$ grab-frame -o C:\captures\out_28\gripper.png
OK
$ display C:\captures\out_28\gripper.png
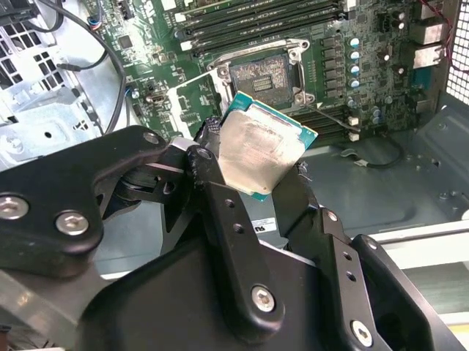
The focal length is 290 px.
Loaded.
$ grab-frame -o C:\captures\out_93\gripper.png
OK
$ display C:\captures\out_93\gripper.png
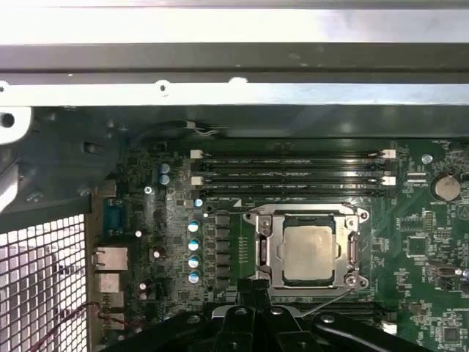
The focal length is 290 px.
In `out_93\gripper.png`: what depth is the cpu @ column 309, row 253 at 230 millimetres
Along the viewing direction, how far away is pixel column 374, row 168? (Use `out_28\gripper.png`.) 297 millimetres
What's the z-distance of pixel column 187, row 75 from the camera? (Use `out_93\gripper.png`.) 88 millimetres
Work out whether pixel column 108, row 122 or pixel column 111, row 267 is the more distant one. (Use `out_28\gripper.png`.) pixel column 108, row 122
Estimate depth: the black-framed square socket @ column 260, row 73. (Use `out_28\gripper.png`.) 293 millimetres
